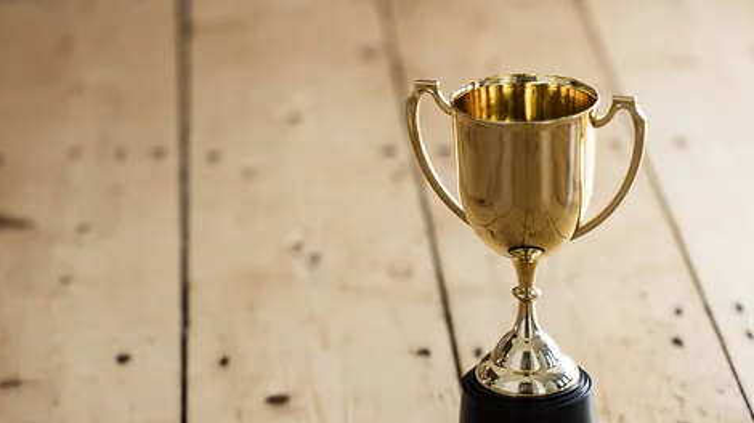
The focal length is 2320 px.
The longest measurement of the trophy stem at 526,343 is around 5.9cm.
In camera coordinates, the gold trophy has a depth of 92.3cm.
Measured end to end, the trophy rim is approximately 5.9cm.
